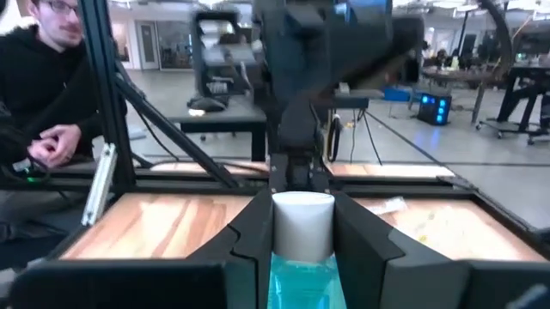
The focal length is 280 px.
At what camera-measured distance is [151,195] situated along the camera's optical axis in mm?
555

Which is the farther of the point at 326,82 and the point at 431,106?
the point at 431,106

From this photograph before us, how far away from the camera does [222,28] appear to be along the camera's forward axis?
0.176 metres

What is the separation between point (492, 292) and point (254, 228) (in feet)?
0.166

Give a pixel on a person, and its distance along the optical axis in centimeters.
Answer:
(39,86), 94.2 centimeters

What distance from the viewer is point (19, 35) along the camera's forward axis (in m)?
0.900

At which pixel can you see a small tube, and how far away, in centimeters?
(302, 249), 8.8 centimeters

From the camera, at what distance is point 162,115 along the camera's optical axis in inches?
20.28

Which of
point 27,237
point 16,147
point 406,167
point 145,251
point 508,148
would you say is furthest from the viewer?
point 508,148

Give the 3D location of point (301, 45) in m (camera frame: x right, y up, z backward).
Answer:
(0.016, 0.068, -0.172)

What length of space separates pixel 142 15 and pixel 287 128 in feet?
15.086

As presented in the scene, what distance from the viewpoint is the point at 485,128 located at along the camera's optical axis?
417.7 centimetres

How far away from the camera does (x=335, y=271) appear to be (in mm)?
91

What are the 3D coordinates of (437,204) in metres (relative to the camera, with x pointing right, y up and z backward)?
(0.325, -0.099, -0.553)

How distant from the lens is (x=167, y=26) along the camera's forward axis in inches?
163.76

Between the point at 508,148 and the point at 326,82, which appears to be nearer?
the point at 326,82

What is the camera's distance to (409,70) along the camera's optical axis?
0.224 metres

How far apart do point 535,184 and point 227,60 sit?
340.9 cm

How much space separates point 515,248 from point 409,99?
17.970 ft
